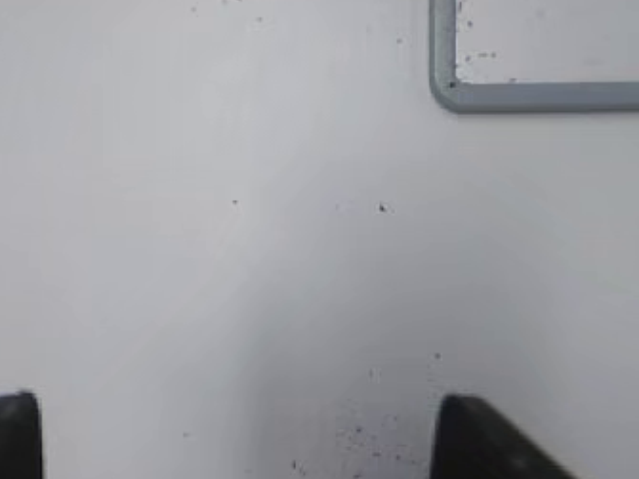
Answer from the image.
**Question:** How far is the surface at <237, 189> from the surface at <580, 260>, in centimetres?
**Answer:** Looks like 11.6 centimeters.

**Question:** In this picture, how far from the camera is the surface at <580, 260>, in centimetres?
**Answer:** 32.1 centimeters from the camera.

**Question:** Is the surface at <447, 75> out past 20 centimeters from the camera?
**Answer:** Yes.

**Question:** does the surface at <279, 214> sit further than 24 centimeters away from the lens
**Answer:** Yes.

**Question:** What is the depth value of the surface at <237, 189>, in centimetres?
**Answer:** 32.0 centimeters or so.

